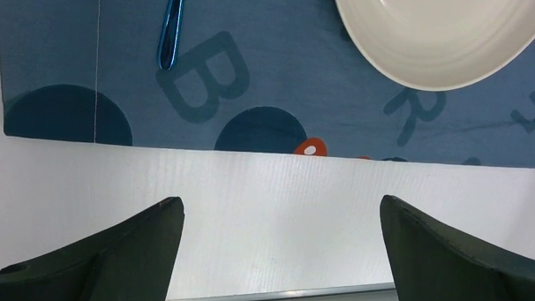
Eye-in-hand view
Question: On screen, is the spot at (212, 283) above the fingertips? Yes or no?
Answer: No

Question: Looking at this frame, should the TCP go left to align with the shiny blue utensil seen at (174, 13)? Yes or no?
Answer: Yes

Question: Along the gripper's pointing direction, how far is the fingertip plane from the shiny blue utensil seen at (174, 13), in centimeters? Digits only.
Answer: 12.1

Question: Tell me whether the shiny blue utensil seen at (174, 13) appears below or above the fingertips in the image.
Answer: Above

